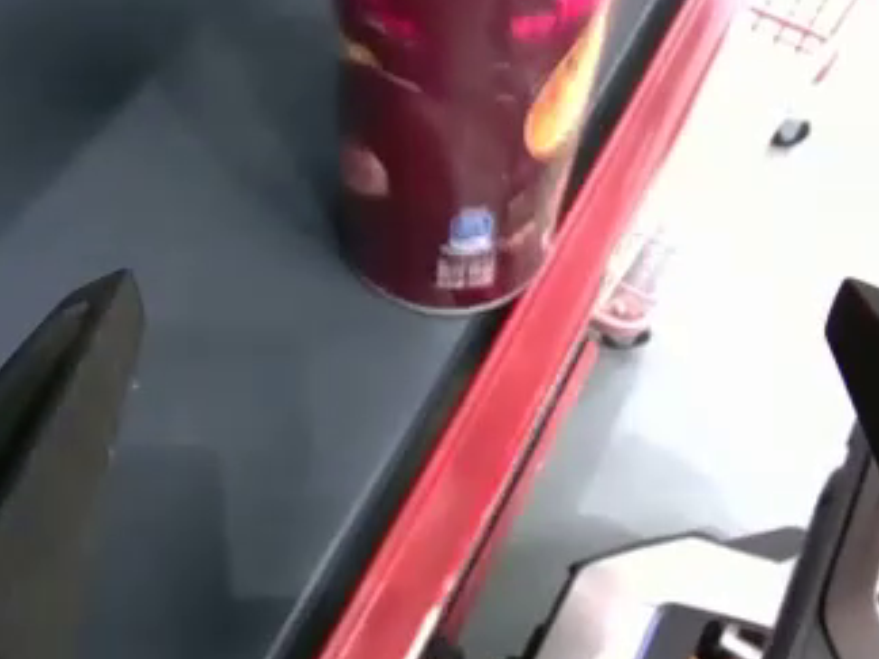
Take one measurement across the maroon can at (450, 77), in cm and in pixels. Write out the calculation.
Actual span: about 5.9 cm
Edges: (343, 77), (595, 77)
Span in the image = 595 - 343 = 252 px
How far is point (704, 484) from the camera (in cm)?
122.3
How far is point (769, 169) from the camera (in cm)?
152.4
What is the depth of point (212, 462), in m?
0.24
